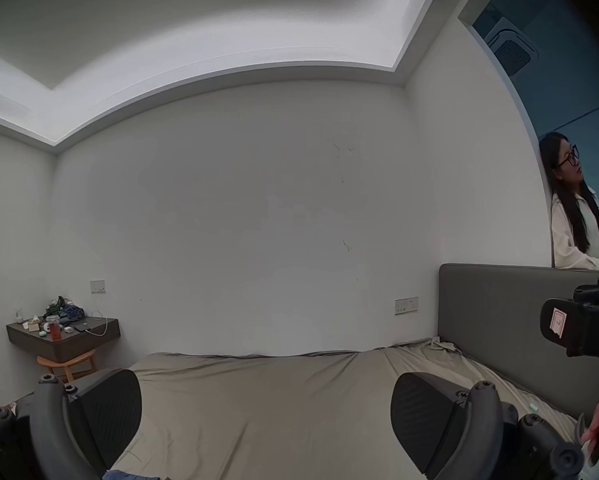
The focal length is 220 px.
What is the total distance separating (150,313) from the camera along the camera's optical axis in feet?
3.946

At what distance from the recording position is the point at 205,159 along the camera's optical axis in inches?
51.23

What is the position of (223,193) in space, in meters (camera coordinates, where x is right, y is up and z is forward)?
(-0.454, 0.290, 1.290)

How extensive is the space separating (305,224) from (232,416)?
3.421 feet

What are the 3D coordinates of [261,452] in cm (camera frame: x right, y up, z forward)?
(-9.3, -64.4, 46.7)

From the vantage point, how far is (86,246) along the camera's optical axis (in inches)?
47.28

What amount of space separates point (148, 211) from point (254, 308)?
95.5 cm

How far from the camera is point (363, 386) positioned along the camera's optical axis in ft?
2.779

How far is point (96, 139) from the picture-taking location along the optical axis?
1.270 m

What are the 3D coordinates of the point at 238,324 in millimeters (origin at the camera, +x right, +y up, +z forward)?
(-360, -505, 1234)

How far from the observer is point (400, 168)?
1.372m

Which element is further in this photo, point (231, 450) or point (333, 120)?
point (333, 120)

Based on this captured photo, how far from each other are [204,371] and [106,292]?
985 mm

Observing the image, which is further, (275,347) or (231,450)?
(275,347)

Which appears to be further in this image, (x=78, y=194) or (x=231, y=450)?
(x=78, y=194)

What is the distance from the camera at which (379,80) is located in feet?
4.616

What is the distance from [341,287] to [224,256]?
2.325 ft

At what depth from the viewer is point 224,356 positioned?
47.19 inches

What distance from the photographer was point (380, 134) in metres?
1.386

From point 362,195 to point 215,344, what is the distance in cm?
128.8

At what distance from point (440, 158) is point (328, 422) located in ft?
5.178
